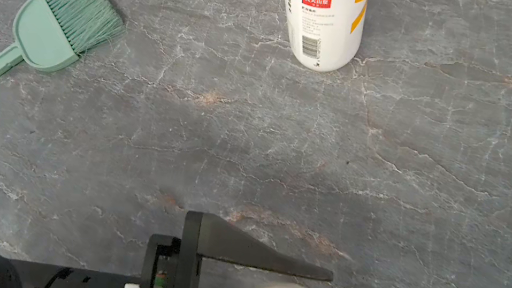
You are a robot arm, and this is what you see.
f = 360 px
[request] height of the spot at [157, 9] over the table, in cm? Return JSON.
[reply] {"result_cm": 0.0}
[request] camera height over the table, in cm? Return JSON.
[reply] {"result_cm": 30.3}
